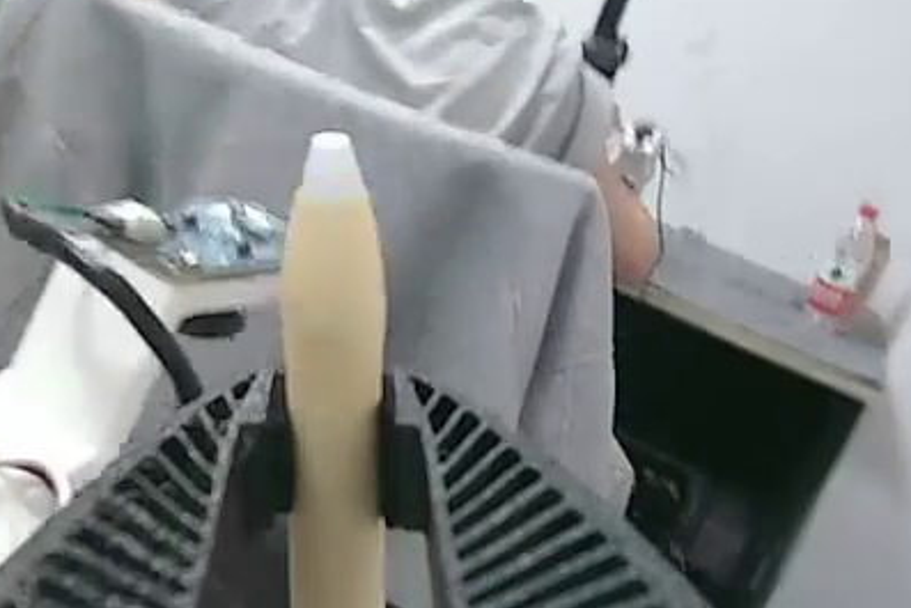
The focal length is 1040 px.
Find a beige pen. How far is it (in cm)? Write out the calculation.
Position in the image: (333, 294)
Opposite edges: (294, 453), (377, 453)
Size in the image = 377 − 294 = 83 px
Real size ≈ 1.0 cm
Depth = focal length × real size ÷ size in the image = 1040 × 1.0 ÷ 83 = 12.5 cm
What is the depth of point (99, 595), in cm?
8.9
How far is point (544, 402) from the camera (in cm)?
72.3
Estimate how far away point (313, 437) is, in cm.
12.4
